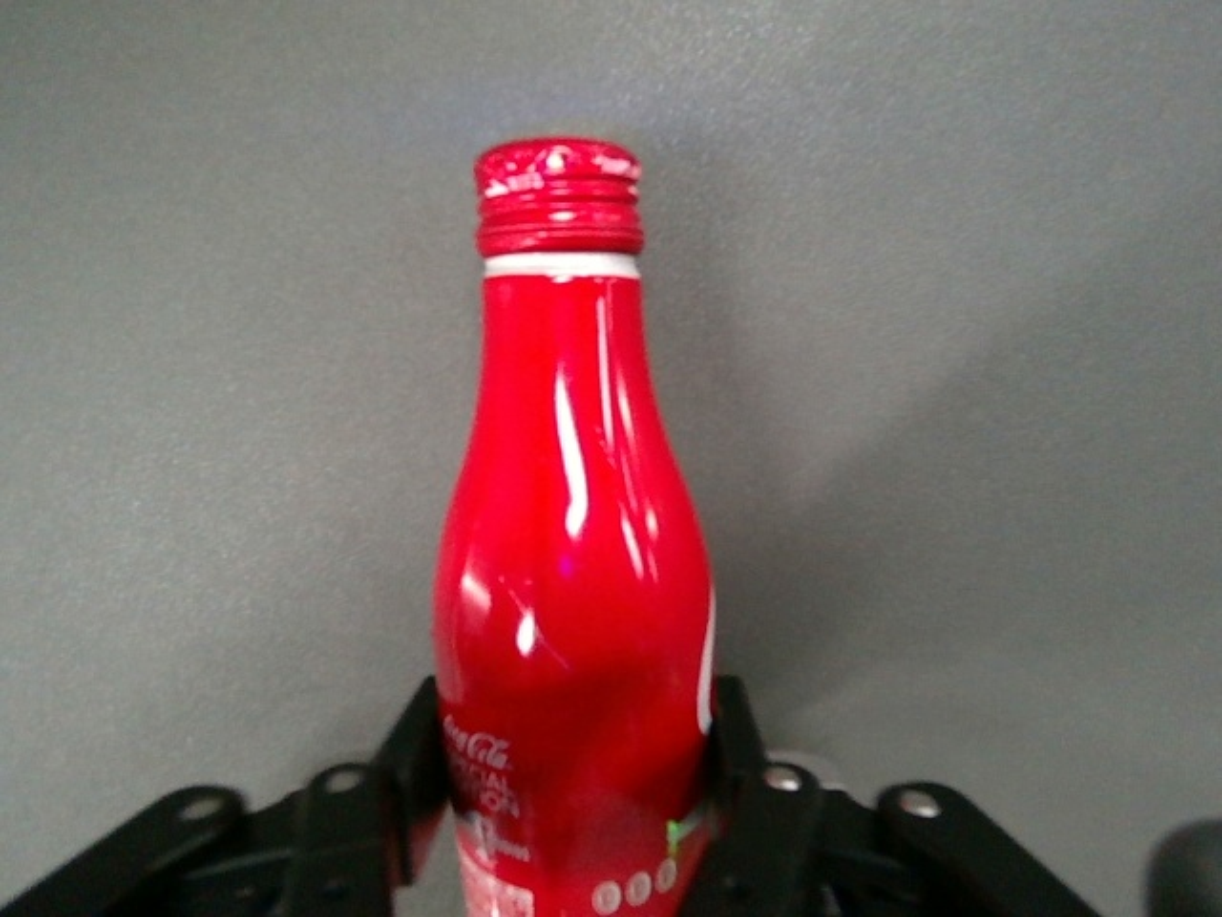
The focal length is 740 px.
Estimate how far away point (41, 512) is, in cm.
16.1
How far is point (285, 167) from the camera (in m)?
0.148
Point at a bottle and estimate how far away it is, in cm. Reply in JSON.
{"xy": [575, 587], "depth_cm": 11.2}
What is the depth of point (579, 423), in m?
0.114
